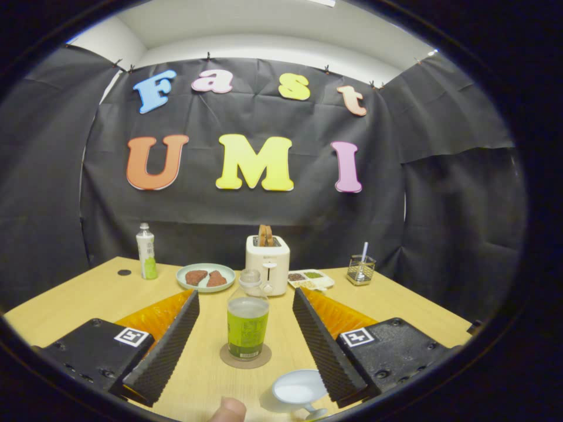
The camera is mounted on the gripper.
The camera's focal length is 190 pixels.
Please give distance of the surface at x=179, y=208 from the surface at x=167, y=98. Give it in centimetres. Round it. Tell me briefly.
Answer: Looks like 73cm.
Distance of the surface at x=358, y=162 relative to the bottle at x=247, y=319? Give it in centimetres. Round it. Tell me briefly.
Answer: 101cm
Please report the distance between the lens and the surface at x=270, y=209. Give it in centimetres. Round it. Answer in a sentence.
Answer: It's 84cm away.
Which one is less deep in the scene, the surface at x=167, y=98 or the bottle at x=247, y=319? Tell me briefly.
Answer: Looks like the bottle at x=247, y=319.
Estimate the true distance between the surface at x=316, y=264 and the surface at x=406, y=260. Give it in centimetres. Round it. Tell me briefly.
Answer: ~64cm
